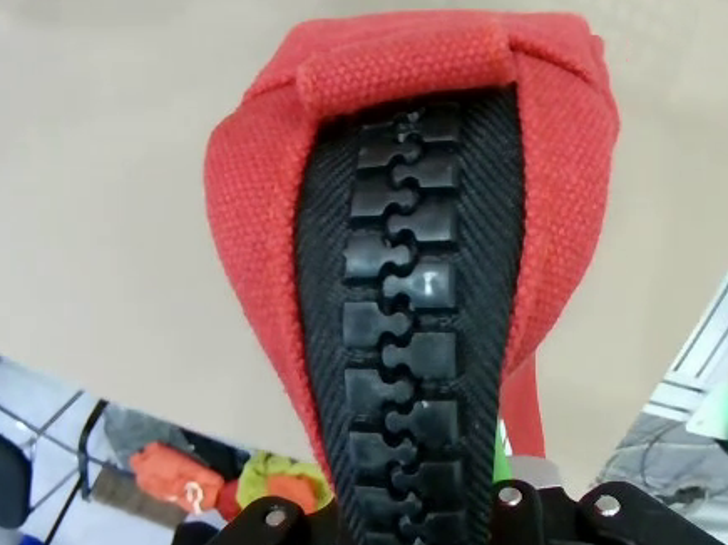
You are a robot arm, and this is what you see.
Input: Report the depth value at pixel (440, 388).
Output: Approximately 68 mm
Input: Range to pixel (385, 122)?
Output: Approximately 78 mm
Input: What distance is there between pixel (440, 388) and pixel (276, 106)?
Output: Approximately 47 mm
